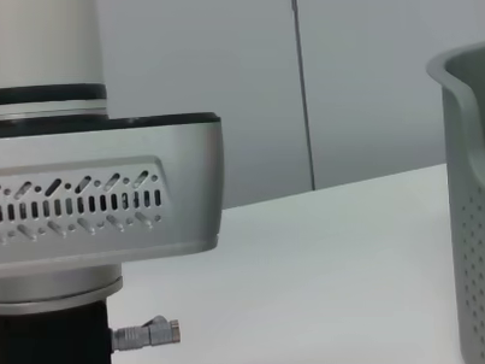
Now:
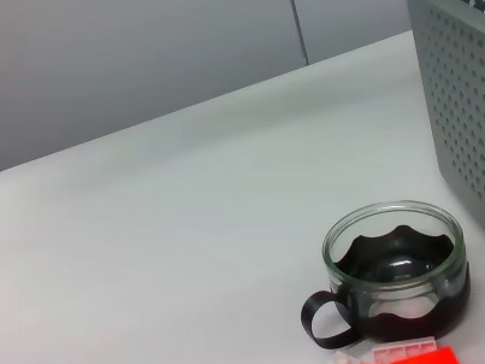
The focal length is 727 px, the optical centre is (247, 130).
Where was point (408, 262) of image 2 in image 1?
out of view
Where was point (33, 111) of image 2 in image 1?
hidden
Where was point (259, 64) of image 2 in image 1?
[263, 177]
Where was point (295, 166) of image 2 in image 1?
[296, 314]
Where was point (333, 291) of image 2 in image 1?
out of view
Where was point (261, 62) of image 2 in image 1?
[265, 175]
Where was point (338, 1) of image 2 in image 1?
[354, 124]
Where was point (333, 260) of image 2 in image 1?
out of view
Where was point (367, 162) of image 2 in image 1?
[377, 322]
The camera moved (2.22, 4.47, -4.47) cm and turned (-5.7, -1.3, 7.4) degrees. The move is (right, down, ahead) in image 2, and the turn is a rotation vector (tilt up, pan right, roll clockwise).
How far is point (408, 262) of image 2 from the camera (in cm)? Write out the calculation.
In image 1: out of view, so can't triangulate
Estimated depth ≈ 42.3 cm
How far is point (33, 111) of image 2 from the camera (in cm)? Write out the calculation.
In image 1: hidden, so can't triangulate
Estimated depth ≈ 84.0 cm
